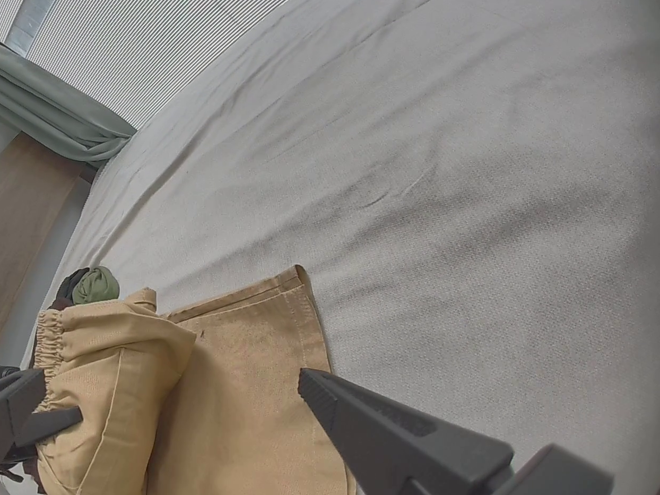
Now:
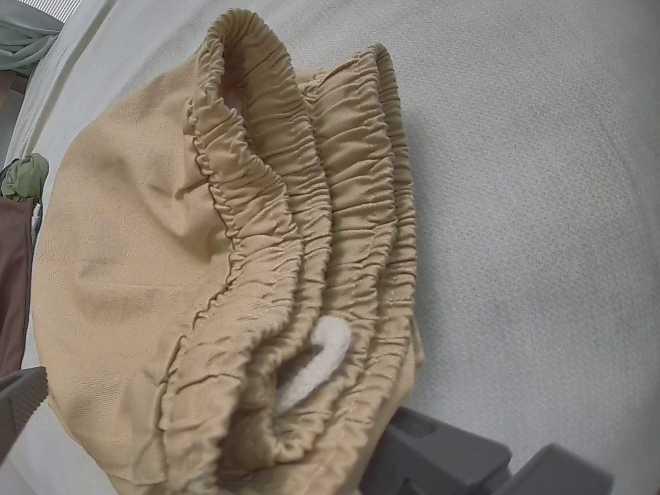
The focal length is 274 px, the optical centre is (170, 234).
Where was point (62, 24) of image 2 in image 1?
[134, 131]
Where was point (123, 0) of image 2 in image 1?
[201, 157]
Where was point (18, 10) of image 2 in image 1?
[97, 111]
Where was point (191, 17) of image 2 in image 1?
[263, 235]
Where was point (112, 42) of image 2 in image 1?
[190, 203]
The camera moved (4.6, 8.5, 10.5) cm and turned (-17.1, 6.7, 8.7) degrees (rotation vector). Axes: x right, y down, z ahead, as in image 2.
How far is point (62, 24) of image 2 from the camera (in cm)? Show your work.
Match in image 1: (134, 131)
Lens distortion: too large to triangulate
Depth by eye ≈ 101.0 cm
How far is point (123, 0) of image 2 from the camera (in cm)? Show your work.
Match in image 1: (201, 157)
Lens distortion: too large to triangulate
Depth by eye ≈ 38.4 cm
